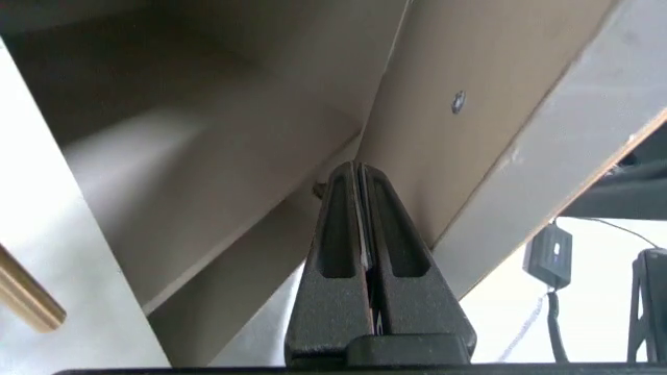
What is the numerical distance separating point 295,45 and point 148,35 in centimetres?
27.1

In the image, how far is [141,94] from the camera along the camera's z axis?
0.461 m

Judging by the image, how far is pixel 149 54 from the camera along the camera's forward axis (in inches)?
20.79

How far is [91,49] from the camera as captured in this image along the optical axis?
1.670 ft

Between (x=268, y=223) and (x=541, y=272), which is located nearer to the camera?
(x=268, y=223)

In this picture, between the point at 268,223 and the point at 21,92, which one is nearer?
the point at 21,92

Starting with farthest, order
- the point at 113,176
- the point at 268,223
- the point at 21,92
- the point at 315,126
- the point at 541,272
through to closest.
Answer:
the point at 541,272
the point at 268,223
the point at 315,126
the point at 113,176
the point at 21,92

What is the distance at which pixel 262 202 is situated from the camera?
14.42 inches

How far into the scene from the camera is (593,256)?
990 mm

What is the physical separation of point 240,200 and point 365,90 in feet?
0.775

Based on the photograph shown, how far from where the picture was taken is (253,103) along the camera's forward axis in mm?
489

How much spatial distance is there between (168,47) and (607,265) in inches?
48.75

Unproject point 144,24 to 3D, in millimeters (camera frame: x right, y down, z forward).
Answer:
(-334, -296, 590)

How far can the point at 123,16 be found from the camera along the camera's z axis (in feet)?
1.957

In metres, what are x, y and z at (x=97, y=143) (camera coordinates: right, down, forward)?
(-0.271, -0.055, 0.384)

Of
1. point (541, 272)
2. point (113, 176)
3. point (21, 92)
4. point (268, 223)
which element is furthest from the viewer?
point (541, 272)

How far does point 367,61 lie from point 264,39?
0.593 feet

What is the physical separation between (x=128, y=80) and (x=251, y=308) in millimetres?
394

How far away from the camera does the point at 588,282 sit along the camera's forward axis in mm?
915

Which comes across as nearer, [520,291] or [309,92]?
[309,92]

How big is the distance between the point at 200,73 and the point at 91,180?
0.806 feet

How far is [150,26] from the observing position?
588 mm

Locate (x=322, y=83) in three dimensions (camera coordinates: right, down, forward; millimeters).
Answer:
(-15, -161, 505)
